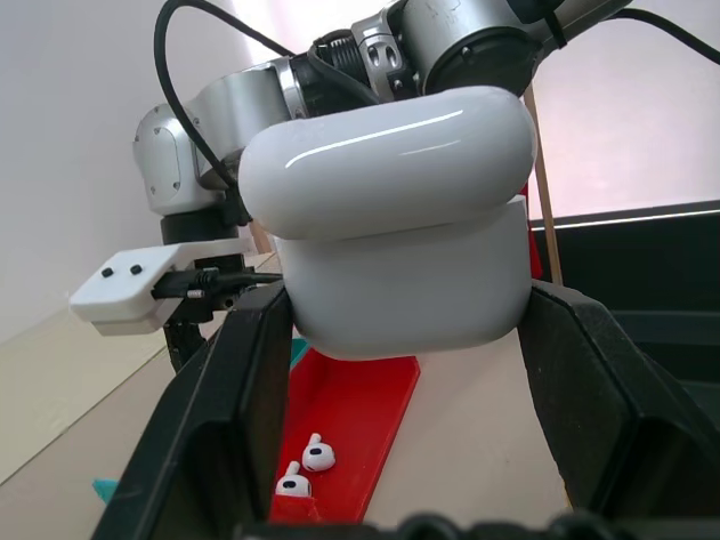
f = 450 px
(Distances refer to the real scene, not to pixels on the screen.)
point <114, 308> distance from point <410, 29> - 20.3cm
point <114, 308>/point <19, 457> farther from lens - point <19, 457>
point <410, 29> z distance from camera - 24.1cm
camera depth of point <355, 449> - 24.9cm
